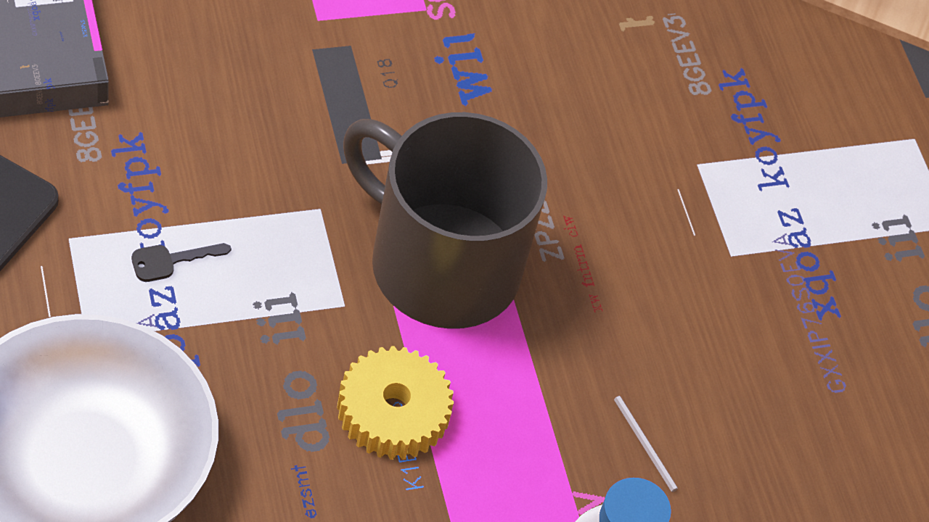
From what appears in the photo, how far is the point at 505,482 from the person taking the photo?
43.75 inches

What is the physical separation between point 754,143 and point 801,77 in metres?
0.063

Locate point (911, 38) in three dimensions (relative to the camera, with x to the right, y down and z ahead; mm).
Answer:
(274, -137, 1322)

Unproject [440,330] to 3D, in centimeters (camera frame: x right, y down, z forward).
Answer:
(-1.3, 3.7, 115.9)

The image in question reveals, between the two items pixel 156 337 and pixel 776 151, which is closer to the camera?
pixel 156 337

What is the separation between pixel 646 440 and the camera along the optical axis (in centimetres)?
113.3

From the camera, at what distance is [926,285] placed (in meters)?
1.221

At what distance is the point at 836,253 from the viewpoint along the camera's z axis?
4.020ft

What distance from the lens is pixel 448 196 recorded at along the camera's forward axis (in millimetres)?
1196

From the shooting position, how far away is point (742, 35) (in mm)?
1310

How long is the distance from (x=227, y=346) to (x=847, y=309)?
34.7 cm

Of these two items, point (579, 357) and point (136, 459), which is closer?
point (136, 459)

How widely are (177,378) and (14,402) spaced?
0.272ft

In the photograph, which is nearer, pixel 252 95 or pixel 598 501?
pixel 598 501

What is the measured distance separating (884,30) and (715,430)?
31.8cm

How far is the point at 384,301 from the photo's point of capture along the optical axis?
1164 mm

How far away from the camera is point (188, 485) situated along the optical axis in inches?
41.85
